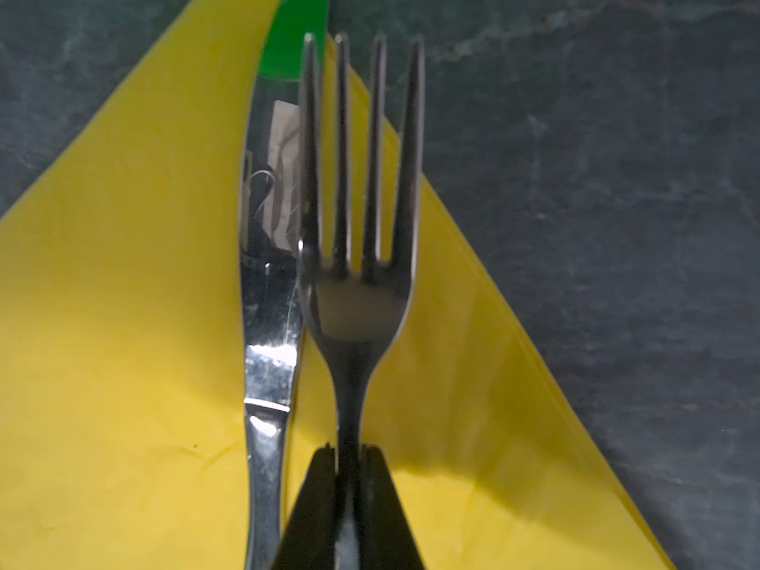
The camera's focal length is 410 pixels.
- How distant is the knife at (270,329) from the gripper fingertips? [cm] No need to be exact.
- 3 cm
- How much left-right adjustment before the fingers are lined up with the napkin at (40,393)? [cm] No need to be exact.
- 9 cm to the left
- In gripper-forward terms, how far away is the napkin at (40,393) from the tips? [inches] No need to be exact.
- 1 in
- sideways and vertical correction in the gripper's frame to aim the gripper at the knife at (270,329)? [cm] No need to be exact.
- 2 cm to the left; 3 cm up
